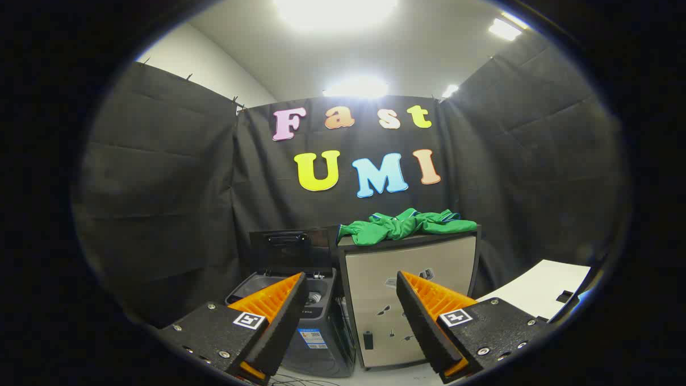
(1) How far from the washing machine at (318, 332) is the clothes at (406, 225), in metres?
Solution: I get 0.486 m.
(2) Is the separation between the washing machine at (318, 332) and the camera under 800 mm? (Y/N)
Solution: Y
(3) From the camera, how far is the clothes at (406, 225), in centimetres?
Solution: Its depth is about 43.8 cm.
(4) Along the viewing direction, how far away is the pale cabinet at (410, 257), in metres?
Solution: Looks like 0.432 m.
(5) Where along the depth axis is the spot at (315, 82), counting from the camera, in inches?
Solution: Roughly 87.4 in.
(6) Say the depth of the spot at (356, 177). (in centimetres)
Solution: The depth is 129.3 cm.
